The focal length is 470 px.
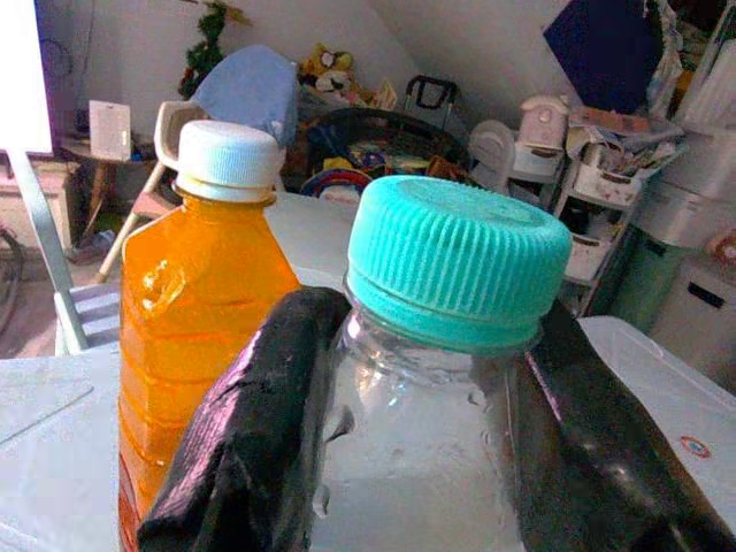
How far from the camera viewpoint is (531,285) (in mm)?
62

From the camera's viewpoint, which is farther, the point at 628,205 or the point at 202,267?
the point at 628,205

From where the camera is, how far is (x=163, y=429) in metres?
0.146

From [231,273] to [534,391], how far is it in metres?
0.092

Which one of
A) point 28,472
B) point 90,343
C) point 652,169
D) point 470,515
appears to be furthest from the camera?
point 652,169

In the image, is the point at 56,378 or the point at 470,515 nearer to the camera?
the point at 470,515

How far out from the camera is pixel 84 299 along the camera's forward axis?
1.017m

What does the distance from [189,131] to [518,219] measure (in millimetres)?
104

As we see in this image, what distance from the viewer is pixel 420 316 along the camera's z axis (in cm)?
6.4

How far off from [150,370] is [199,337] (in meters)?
0.020

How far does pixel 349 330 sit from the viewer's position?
78mm

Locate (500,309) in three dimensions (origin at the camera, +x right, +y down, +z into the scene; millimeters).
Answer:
(18, 5, 62)

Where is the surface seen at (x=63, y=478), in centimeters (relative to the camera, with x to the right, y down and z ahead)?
(-15.8, 10.9, 24.3)

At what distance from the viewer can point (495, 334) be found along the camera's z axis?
64mm

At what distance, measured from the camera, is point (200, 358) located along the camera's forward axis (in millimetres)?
136

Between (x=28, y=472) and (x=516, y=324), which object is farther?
(x=28, y=472)

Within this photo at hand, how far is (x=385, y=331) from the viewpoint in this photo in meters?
0.069

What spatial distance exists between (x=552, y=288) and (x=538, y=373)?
12 mm

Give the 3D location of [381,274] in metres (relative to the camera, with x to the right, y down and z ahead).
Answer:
(0.002, 0.000, 0.065)

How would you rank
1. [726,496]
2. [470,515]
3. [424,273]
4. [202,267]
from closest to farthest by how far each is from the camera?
[424,273]
[470,515]
[202,267]
[726,496]

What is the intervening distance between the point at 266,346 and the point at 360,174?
1.432 meters

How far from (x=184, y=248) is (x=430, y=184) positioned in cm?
8.4

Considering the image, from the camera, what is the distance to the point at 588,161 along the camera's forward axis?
1.361 meters
